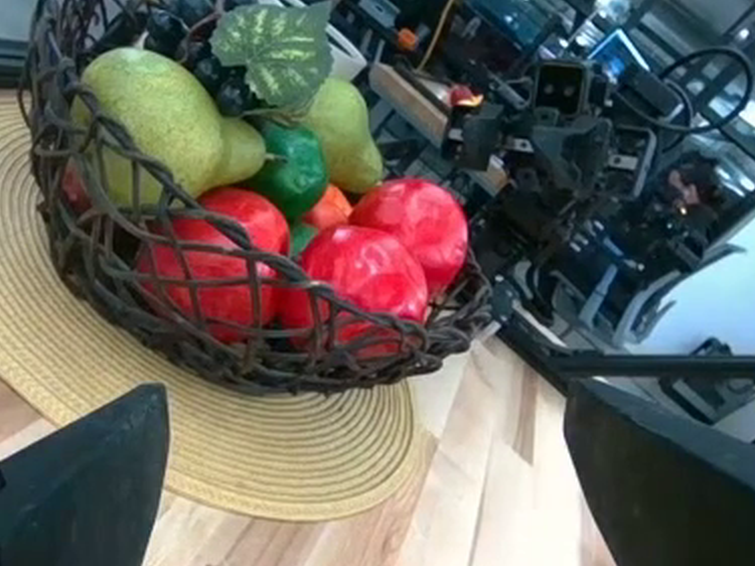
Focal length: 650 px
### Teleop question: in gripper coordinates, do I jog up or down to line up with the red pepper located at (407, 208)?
down

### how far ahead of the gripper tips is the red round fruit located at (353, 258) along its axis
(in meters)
0.230 m

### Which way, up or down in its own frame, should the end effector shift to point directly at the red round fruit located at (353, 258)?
down

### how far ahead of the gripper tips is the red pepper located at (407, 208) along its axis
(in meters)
0.313 m

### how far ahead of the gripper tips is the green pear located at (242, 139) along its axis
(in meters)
0.232 m

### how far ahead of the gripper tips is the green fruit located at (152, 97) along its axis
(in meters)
0.201 m

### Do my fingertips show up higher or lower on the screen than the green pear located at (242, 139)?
lower

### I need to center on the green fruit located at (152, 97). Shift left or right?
left

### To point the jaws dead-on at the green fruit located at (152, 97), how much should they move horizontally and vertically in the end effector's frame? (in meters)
0.079 m to the left, 0.041 m up

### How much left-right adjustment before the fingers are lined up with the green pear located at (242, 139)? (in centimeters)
4.3 cm to the left

